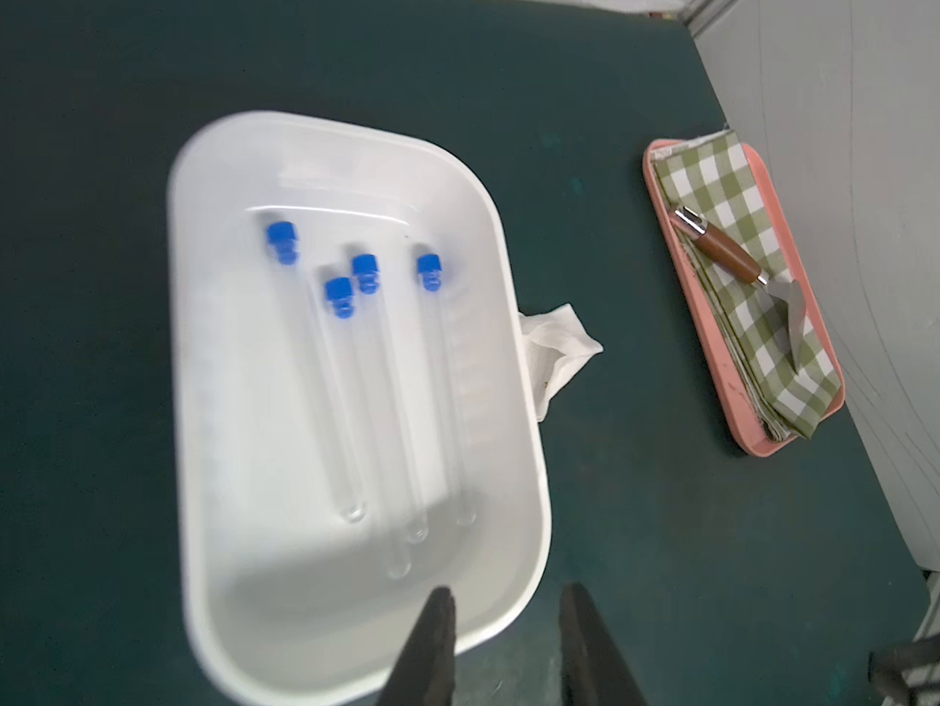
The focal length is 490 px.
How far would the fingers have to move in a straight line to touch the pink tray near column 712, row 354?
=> 15.9 inches
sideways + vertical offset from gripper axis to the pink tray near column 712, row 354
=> right by 7.4 inches and down by 4.8 inches
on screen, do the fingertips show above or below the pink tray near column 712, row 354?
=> below
